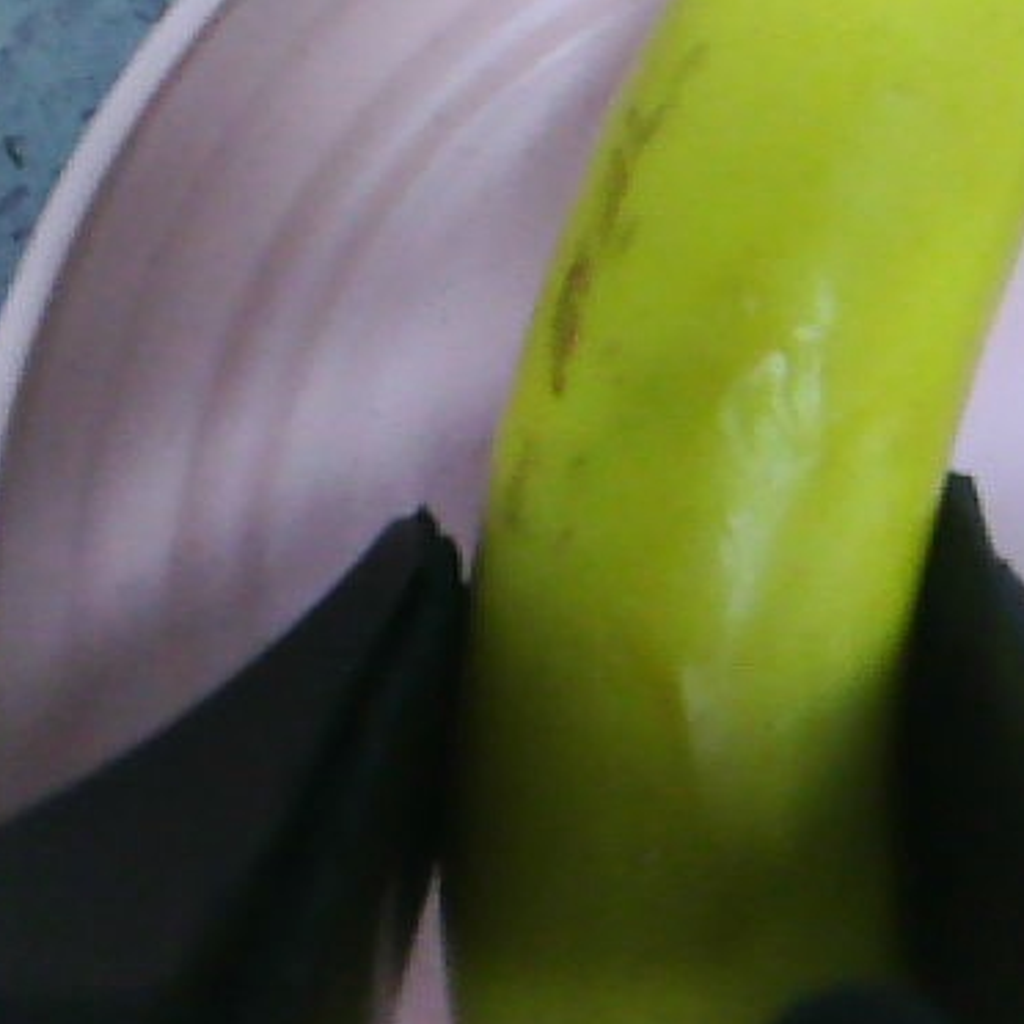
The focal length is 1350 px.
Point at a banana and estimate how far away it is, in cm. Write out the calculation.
Location: (840, 116)
Opposite edges: (536, 311), (955, 419)
Apparent size = √((955 - 536)² + (419 - 311)²) = 433 px
Physical size ≈ 3.7 cm
Depth = focal length · physical size / apparent size = 1350 · 3.7 / 433 = 11.5 cm
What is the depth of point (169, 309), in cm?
13.0
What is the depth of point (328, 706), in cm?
8.8
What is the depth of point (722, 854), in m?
0.103
